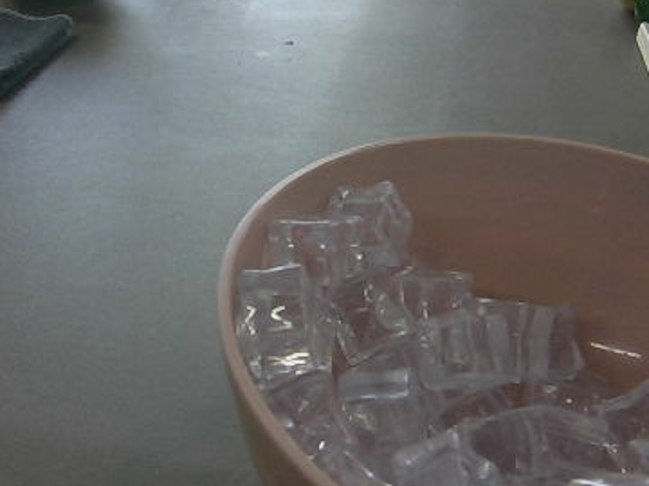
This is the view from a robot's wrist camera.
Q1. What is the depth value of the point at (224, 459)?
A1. 292 millimetres.

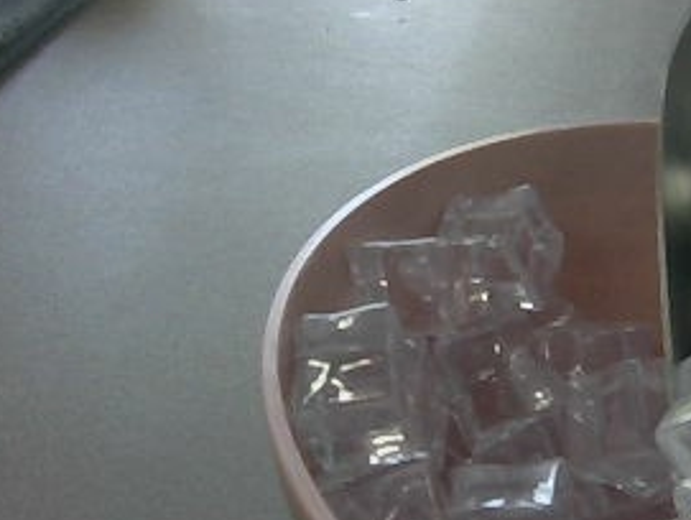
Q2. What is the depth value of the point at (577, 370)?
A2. 266 millimetres.

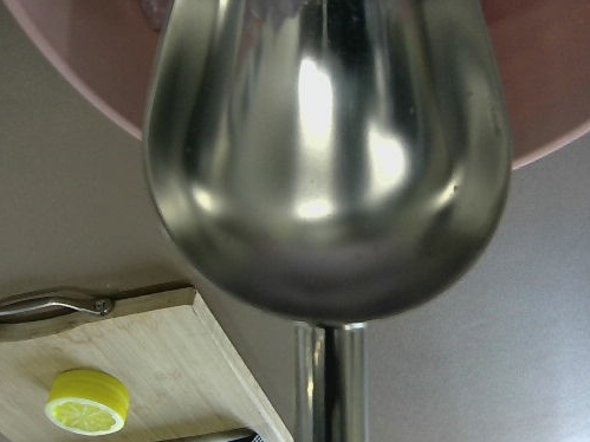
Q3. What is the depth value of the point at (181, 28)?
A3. 120 millimetres.

